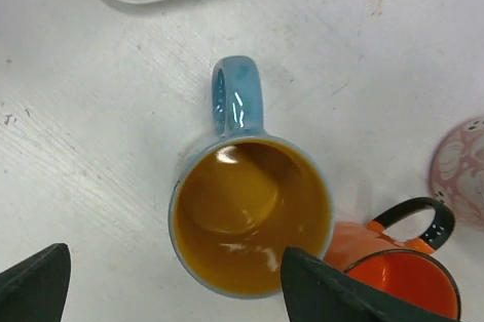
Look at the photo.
Prompt: When swapping the blue mug near (252,197) and the pink ghost-print mug near (471,171), which object travels toward the right of the frame: the pink ghost-print mug near (471,171) or the blue mug near (252,197)?
Response: the blue mug

Prompt: Panning which way, right or left, would be sensible if you want the orange mug near (401,269) centred in the shot?
Response: right

Prompt: With y pointing up, when moving the mouse from the orange mug near (401,269) to the pink ghost-print mug near (471,171), is the vertical offset negative or positive?
Response: positive

Prompt: In a Ken Burns effect going from the pink ghost-print mug near (471,171) to the blue mug near (252,197), does the view drift right or left?
Response: left

Prompt: Which side of the frame should the arm head for if it wants to touch the orange mug near (401,269): left or right?
Response: right

